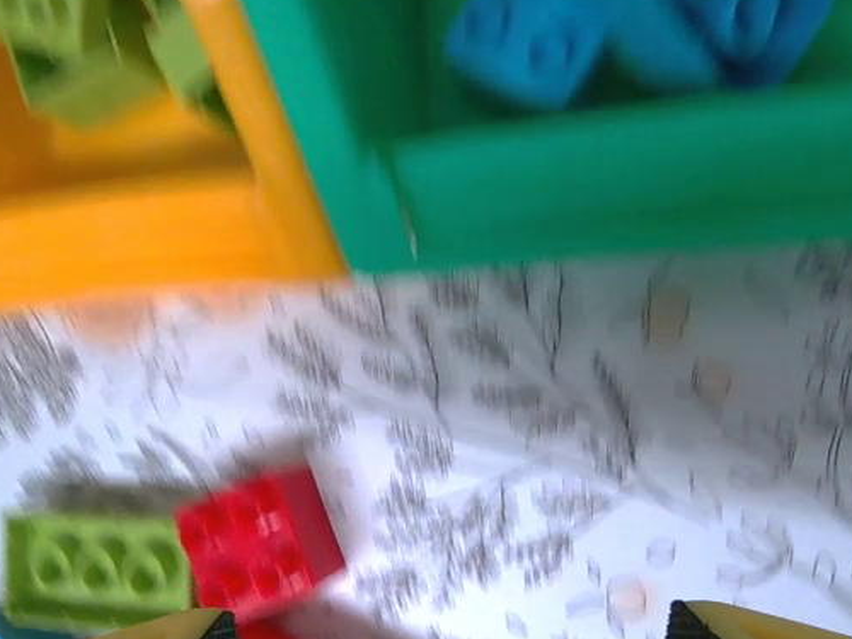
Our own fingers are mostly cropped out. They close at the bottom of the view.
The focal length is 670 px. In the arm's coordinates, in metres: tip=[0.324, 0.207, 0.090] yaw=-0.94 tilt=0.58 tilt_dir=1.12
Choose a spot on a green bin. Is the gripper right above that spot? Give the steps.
Green bin: pixel (644, 179)
Spot straight below the gripper: (536, 545)
Error right in the picture ≈ 0.029 m
Error up in the picture ≈ 0.073 m
Picture right, in the arm's axes = (cos(yaw), sin(yaw)) = (cos(-0.94), sin(-0.94)) = (0.590, -0.808)
Picture up, in the arm's axes = (-sin(yaw), cos(yaw)) = (0.808, 0.590)
Move = error right × picture right + error up × picture up = 0.029 × (0.590, -0.808) + 0.073 × (0.808, 0.590) = (0.076, 0.020) m
Target = tip + move = (0.324, 0.207) + (0.076, 0.020) = (0.400, 0.227) m
Length of the move = √(0.076² + 0.020²) = 0.079 m
Lined up (within 0.02 m)? 0.079 ≥ 0.02, so no
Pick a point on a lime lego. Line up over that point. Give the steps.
Lime lego: pixel (96, 571)
Spot straight below the gripper: (536, 545)
Error right in the picture ≈ -0.126 m
Error up in the picture ≈ -0.011 m
Picture right, in the arm's axes = (cos(yaw), sin(yaw)) = (cos(-0.94), sin(-0.94)) = (0.590, -0.808)
Picture up, in the arm's axes = (-sin(yaw), cos(yaw)) = (0.808, 0.590)
Move = error right × picture right + error up × picture up = -0.126 × (0.590, -0.808) + (-0.011) × (0.808, 0.590) = (-0.083, 0.095) m
Target = tip + move = (0.324, 0.207) + (-0.083, 0.095) = (0.241, 0.302) m
Length of the move = √((-0.083)² + 0.095²) = 0.126 m
Lined up already (within 0.02 m)? 0.126 ≥ 0.02, so no
